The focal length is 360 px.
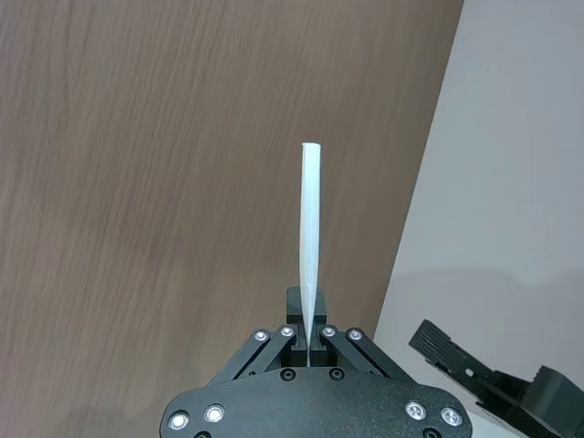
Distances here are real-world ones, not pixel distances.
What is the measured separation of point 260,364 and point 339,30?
38.1cm

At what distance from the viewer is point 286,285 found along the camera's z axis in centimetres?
45.3

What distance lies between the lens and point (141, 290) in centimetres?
28.9

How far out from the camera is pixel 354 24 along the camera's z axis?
0.419 m

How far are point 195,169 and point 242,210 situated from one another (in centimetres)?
7.2

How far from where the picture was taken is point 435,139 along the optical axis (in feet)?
2.063

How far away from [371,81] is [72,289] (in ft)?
1.380

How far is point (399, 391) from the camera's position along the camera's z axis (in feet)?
0.406

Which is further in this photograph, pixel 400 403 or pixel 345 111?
pixel 345 111

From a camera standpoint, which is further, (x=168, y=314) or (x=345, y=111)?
(x=345, y=111)

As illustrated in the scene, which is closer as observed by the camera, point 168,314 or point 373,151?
point 168,314

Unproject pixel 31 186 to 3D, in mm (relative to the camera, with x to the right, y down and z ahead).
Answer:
(-155, -20, 212)

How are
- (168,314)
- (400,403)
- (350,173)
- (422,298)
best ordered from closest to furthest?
(400,403), (168,314), (350,173), (422,298)

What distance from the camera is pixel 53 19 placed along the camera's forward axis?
20.1cm

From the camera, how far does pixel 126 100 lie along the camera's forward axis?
24.4cm

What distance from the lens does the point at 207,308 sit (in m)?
0.353

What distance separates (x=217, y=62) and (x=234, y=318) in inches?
9.97

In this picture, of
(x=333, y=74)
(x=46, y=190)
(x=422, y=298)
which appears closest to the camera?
(x=46, y=190)

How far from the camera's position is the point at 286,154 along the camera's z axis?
38.9 cm

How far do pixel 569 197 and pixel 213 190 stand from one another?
0.487 m

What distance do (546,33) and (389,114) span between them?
0.253 meters

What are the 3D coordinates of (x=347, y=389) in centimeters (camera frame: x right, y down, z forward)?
(2.0, 5.9, 12.5)

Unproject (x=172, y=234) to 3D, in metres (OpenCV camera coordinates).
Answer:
(-0.100, 0.012, 0.300)
